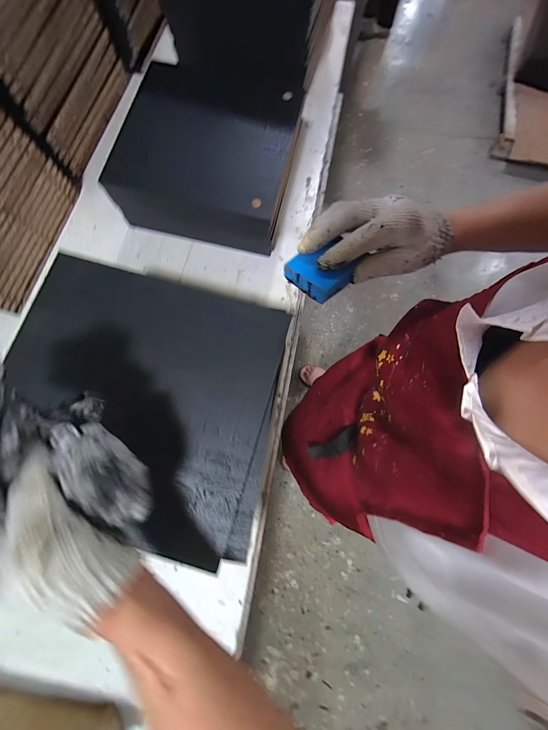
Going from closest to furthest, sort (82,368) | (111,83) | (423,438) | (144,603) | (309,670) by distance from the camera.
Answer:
(144,603)
(423,438)
(82,368)
(111,83)
(309,670)

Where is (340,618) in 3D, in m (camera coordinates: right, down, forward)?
(0.268, 1.029, 1.147)

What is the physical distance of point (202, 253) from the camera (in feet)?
1.773

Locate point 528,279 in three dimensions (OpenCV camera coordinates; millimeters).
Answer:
(187, -63, 207)

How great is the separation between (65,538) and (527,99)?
2.535 metres

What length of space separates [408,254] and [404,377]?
0.380 ft

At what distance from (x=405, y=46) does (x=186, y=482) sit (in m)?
2.746

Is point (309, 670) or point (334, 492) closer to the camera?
point (334, 492)

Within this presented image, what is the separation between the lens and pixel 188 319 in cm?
31.4

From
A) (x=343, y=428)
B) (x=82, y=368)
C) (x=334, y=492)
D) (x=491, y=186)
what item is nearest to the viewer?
(x=82, y=368)

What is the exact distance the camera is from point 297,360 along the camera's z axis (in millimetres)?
1343

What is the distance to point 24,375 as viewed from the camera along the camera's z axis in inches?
11.52

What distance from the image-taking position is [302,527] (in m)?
1.212

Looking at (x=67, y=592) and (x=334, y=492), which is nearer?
(x=67, y=592)

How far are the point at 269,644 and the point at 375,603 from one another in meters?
0.453

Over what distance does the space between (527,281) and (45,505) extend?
35.5 cm

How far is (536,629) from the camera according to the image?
138 millimetres

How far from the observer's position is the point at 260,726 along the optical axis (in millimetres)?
187

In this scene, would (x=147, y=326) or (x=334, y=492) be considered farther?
(x=334, y=492)

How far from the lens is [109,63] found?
1.860ft

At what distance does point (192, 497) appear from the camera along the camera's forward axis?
275 millimetres

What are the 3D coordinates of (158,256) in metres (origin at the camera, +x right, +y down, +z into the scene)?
(-0.224, -0.211, 0.548)

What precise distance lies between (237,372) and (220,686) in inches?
9.43
